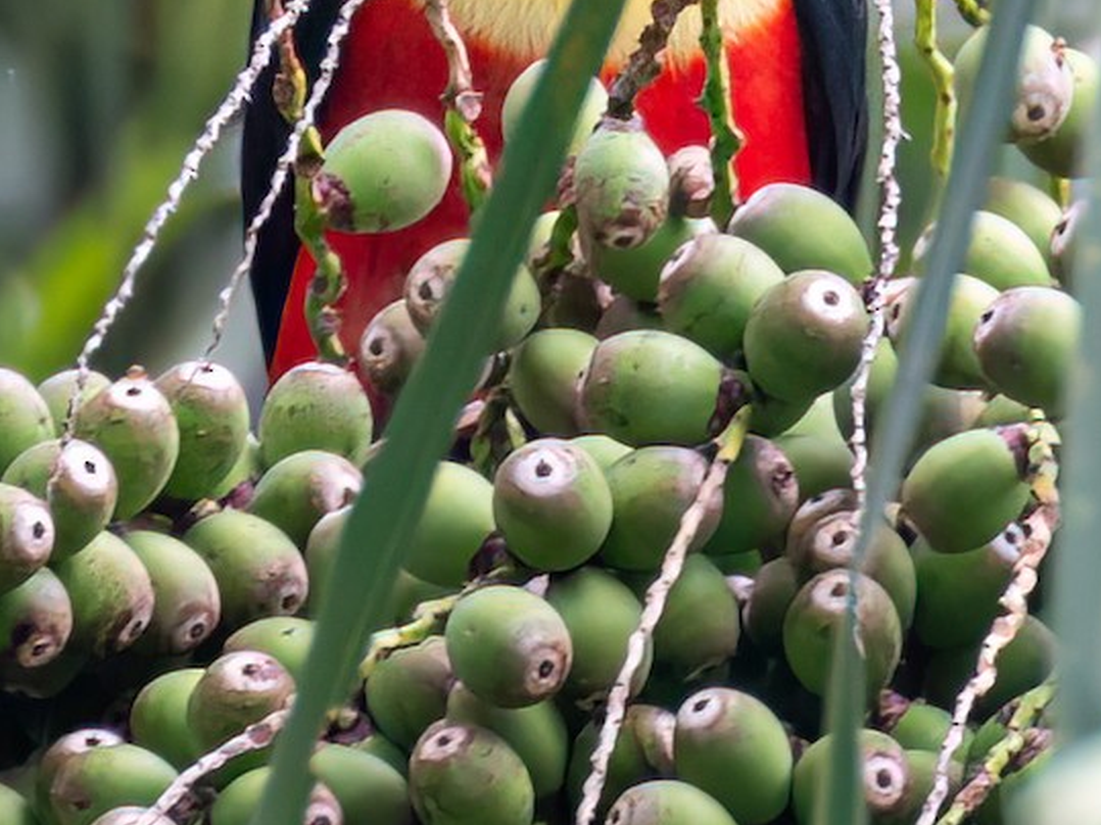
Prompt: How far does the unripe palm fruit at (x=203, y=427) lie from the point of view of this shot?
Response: 58.6 centimeters

